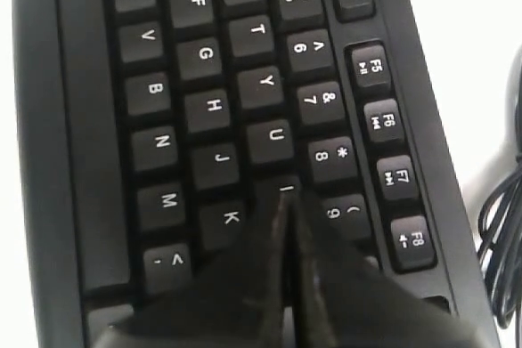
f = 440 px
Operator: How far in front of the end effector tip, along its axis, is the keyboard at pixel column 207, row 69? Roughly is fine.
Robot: 5 centimetres in the pointing direction.
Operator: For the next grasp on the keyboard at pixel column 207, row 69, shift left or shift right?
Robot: The keyboard at pixel column 207, row 69? left.
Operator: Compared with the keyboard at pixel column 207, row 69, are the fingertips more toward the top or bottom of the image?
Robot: The fingertips are nearer the bottom of the image than the keyboard at pixel column 207, row 69.
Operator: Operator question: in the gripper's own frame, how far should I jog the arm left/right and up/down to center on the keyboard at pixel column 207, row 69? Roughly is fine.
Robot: Move the gripper 3 centimetres left and 4 centimetres up.
